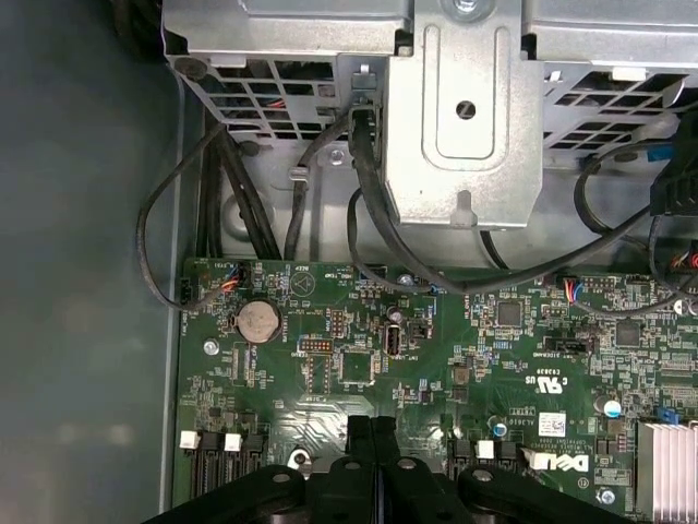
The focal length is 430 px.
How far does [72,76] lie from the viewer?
134 mm

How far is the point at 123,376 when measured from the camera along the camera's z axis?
170 millimetres

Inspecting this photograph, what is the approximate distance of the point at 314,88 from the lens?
0.534 ft

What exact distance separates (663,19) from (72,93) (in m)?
0.186

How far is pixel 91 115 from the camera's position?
143mm

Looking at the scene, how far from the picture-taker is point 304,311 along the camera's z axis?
214 mm

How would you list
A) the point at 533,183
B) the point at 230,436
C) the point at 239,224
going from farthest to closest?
the point at 239,224 > the point at 230,436 > the point at 533,183

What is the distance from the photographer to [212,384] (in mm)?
213

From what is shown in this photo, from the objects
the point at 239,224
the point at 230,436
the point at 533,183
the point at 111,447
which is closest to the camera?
the point at 533,183

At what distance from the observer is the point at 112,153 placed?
15.7 cm

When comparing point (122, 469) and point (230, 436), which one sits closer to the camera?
point (122, 469)

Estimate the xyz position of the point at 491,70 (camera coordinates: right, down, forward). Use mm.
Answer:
(45, -61, 133)

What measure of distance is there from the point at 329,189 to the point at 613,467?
19.7 centimetres

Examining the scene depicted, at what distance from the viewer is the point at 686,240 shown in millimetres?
222

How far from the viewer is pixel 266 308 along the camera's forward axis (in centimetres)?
20.8

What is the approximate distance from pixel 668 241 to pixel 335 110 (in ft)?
0.604

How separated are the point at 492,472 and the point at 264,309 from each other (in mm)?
129

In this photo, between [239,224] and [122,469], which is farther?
[239,224]

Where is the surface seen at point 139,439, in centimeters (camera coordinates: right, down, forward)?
(-8.9, 7.4, 18.4)

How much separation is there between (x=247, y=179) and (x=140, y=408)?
118 millimetres

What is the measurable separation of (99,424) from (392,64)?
159 millimetres

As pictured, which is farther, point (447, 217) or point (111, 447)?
point (111, 447)

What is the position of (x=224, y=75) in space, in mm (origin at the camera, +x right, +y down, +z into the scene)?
(-44, -68, 154)
